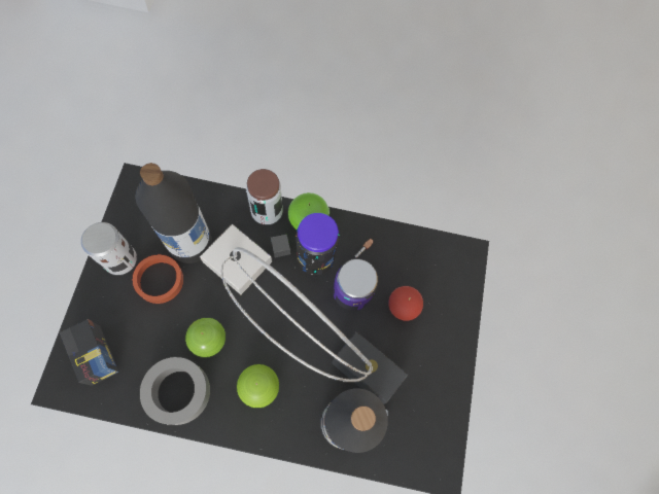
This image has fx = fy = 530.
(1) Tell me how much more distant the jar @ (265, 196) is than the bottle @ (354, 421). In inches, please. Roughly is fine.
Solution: 12
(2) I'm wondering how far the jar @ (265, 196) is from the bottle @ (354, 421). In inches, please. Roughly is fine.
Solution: 18
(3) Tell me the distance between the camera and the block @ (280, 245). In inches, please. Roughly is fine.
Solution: 42
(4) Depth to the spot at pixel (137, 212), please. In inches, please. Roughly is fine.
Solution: 43
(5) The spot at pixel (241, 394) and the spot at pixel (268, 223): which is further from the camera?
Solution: spot at pixel (268, 223)
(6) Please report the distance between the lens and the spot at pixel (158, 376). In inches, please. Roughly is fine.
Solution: 37
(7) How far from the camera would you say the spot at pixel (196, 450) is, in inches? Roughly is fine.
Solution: 66
